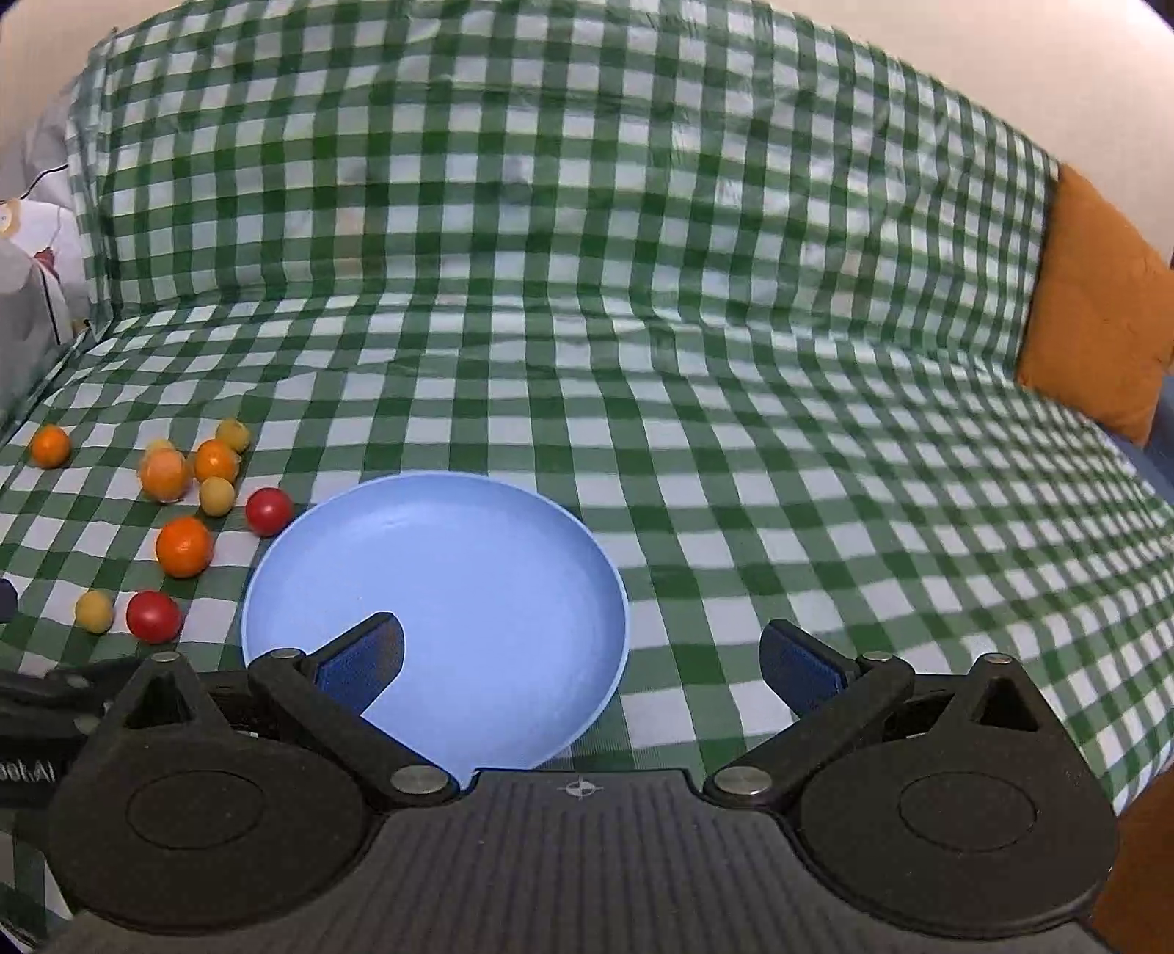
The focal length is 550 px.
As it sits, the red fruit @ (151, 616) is 1.0 inches tall.
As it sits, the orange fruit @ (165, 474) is 1.0 inches tall.
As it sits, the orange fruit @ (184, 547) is 1.0 inches tall.
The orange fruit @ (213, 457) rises 0.8 inches from the table.
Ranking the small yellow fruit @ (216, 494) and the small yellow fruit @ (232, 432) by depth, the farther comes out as the small yellow fruit @ (232, 432).
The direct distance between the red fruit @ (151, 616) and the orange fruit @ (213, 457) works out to 5.3 inches.
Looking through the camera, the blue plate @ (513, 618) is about 10.8 inches away.
